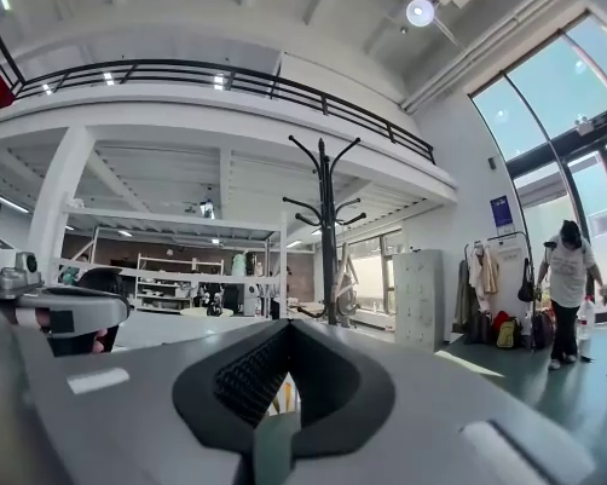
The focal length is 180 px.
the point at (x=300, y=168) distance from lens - 8 ft
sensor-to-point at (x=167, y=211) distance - 11 ft
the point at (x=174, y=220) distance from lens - 4 ft
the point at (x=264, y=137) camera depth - 5 ft
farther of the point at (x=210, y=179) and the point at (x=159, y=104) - The point at (x=210, y=179)
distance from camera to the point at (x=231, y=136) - 4 ft
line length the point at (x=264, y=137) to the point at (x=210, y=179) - 5 ft
